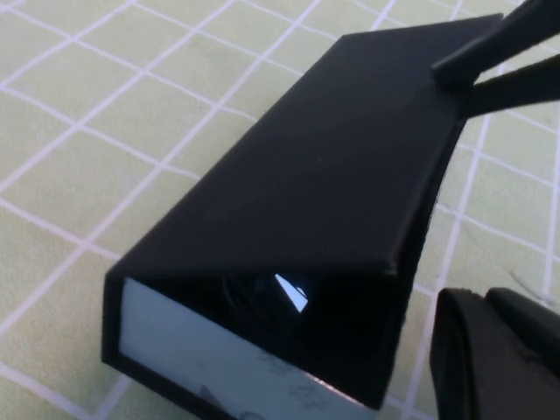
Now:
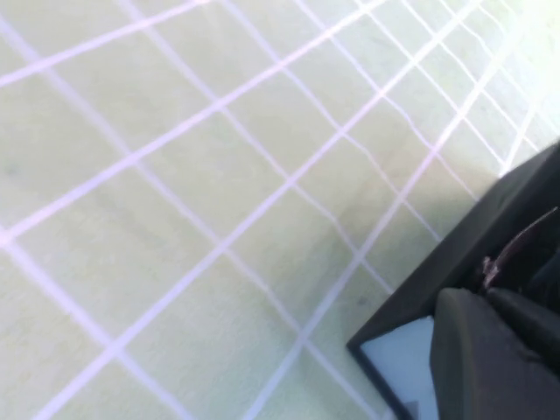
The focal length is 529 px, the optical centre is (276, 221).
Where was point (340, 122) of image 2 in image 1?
[157, 157]
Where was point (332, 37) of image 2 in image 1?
[144, 75]
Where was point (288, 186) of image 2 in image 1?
[80, 252]
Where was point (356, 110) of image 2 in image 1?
[180, 137]
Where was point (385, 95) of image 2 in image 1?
[220, 107]
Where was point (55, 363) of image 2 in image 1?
out of view
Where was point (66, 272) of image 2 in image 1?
out of view
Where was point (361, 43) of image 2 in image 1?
[186, 66]
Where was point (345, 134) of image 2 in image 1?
[163, 167]
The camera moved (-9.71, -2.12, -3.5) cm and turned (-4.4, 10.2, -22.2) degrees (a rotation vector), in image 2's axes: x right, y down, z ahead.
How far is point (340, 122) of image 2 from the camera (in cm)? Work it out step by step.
In image 1: (157, 157)
Lens distortion: small
With the camera's turn undone = (157, 157) rotated by (4.4, -10.2, 22.2) degrees = (97, 49)
Disparity in x = 97 − 340 = -243 px
Pixels from centre = 97 − 276 = -179 px
Depth = (focal length × move right − pixels from centre × move ahead) ÷ disparity = (529 × (-9.71) − (-179) × (-3.5)) ÷ (-243) = (-5136.59 − 626.5) ÷ (-243) = -5763.09 ÷ (-243) = 23.7 cm
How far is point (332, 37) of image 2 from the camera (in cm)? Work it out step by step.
In image 1: (144, 75)
Lens distortion: small
With the camera's turn undone = (144, 75) rotated by (4.4, -10.2, 22.2) degrees = (116, -40)
Disparity in x = 116 − 332 = -216 px
Pixels from centre = 116 − 276 = -160 px
Depth = (focal length × move right − pixels from centre × move ahead) ÷ disparity = (529 × (-9.71) − (-160) × (-3.5)) ÷ (-216) = (-5136.59 − 560) ÷ (-216) = -5696.59 ÷ (-216) = 26.4 cm
